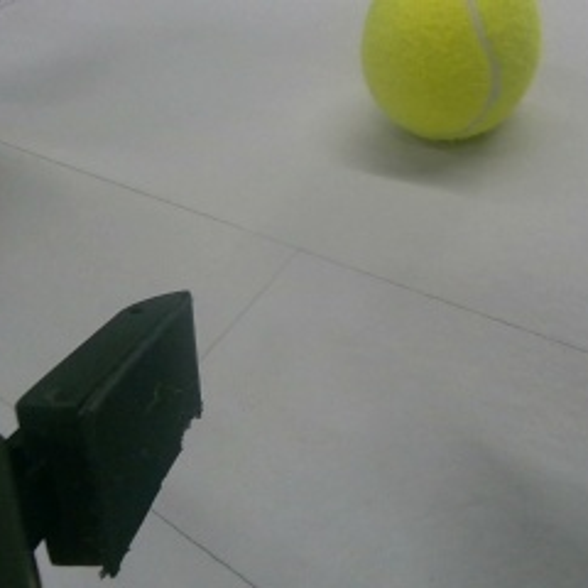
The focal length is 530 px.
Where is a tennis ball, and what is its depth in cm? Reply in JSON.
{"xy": [452, 50], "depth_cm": 17.6}
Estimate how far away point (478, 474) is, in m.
0.130
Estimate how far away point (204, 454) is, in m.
0.142
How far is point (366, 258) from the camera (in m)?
0.182
